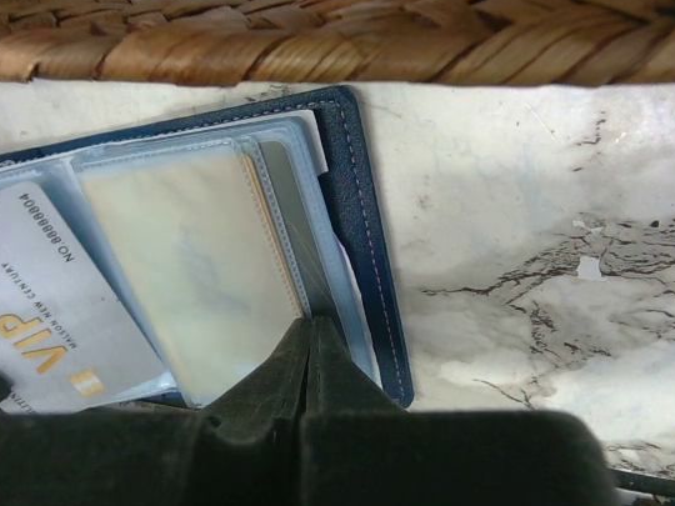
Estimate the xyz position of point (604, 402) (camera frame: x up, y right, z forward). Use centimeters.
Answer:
(-4.5, 8.0, 14.5)

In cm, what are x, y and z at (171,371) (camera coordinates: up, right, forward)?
(-4.2, -5.9, 17.2)

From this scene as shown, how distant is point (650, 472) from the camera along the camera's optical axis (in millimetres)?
153

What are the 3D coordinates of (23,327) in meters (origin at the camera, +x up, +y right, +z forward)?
(-0.024, -0.101, 0.155)

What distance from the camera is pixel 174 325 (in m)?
0.159

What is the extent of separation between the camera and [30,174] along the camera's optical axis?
0.138 metres

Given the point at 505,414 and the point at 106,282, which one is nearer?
the point at 505,414

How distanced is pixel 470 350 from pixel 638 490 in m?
0.077

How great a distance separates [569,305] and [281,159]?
8.7 centimetres

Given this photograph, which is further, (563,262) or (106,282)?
(106,282)

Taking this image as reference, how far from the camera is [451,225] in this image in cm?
13.2

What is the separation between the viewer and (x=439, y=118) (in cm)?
12.0

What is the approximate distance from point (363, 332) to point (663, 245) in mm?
82

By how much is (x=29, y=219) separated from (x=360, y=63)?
13.2cm

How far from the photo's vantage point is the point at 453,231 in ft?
0.436

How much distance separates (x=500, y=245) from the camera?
13.1 centimetres

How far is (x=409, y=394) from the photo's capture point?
16.0 cm

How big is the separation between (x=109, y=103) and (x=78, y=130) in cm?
1.6

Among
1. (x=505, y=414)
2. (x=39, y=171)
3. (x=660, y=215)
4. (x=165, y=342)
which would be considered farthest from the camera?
(x=165, y=342)

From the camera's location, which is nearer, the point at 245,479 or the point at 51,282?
the point at 245,479

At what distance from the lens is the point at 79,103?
145 millimetres

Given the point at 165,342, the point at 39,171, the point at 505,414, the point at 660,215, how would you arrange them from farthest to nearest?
the point at 165,342 → the point at 39,171 → the point at 660,215 → the point at 505,414

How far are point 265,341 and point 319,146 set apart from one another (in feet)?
0.214
